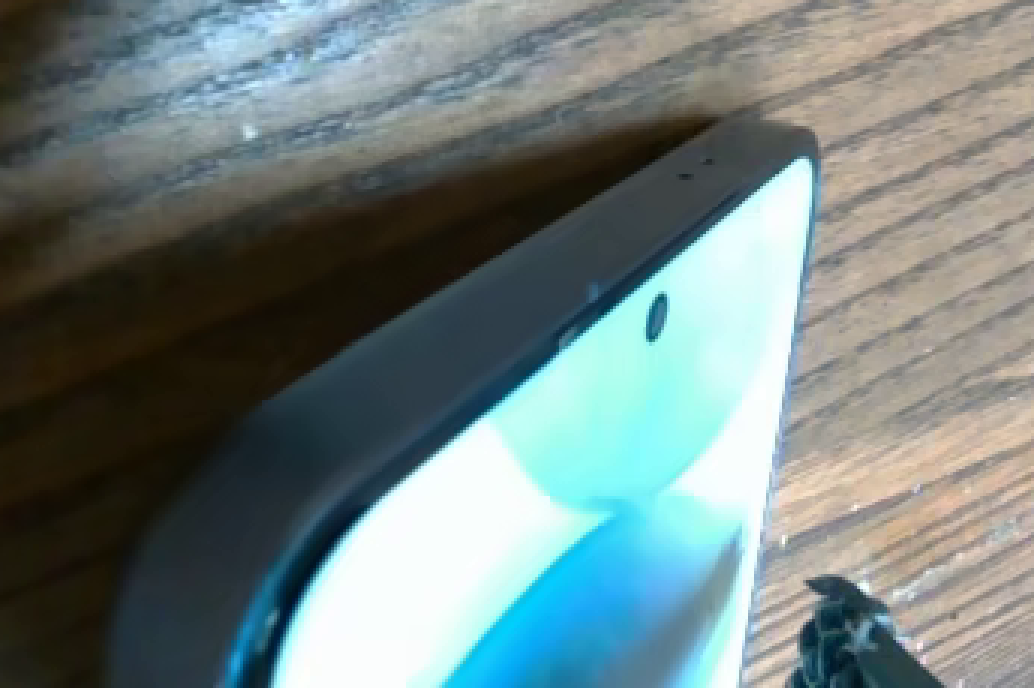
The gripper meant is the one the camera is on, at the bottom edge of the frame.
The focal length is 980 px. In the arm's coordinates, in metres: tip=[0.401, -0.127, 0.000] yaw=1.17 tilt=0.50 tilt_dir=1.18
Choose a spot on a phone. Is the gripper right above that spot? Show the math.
Phone: at (434, 611)
Going straight down, the gripper lands at: (542, 662)
Error right in the image ≈ -0.016 m
Error up in the image ≈ 0.025 m
Image right, in the arm's axes = (cos(yaw), sin(yaw)) = (cos(1.17), sin(1.17)) = (0.390, 0.921)
Image up, in the arm's axes = (-sin(yaw), cos(yaw)) = (-0.921, 0.390)
Move = error right × image right + error up × image up = -0.016 × (0.390, 0.921) + 0.025 × (-0.921, 0.390) = (-0.029, -0.005) m
Target = tip + move = (0.401, -0.127) + (-0.029, -0.005) = (0.372, -0.132) m
Length of the move = √((-0.029)² + (-0.005)²) = 0.029 m
Lined up (within 0.02 m)? 0.029 ≥ 0.02, so no
